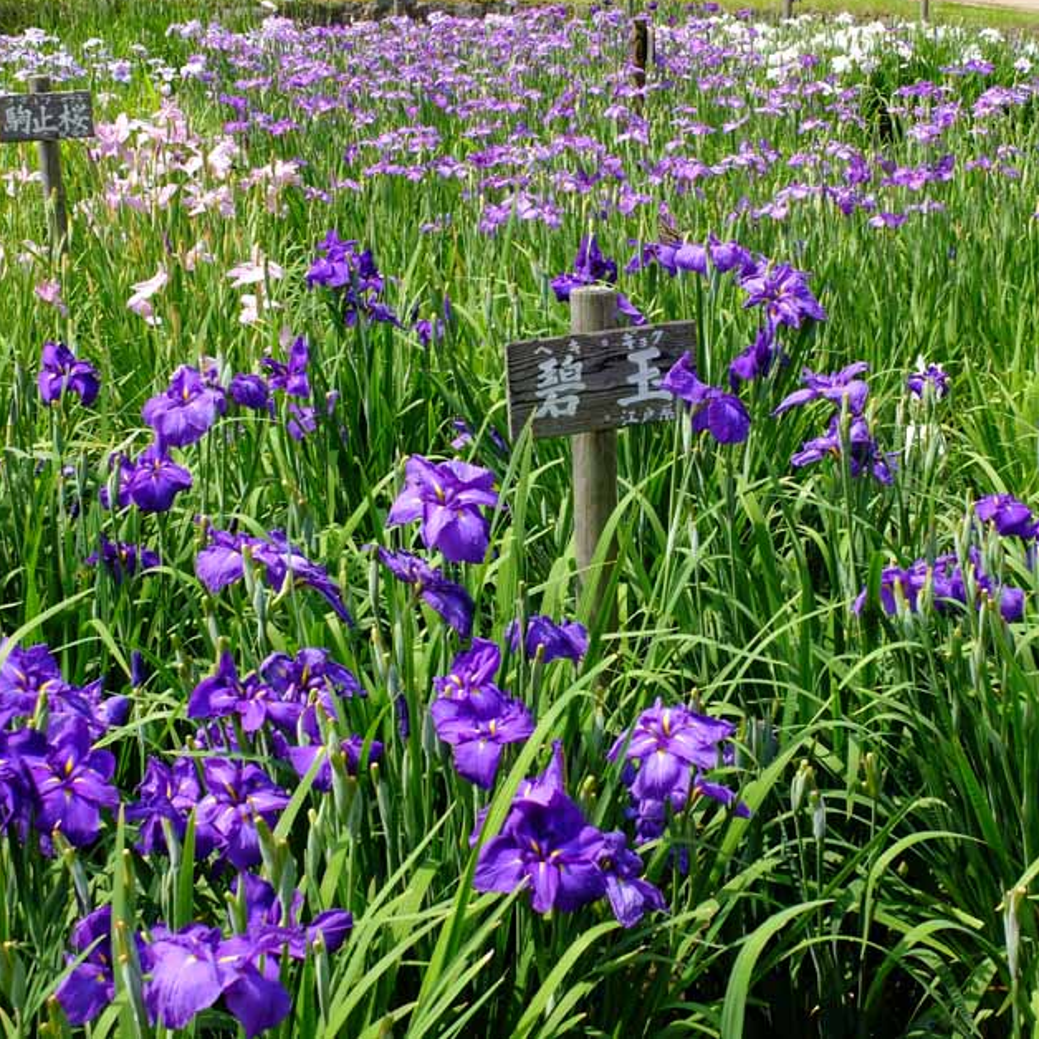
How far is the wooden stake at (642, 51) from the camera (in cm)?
746.9
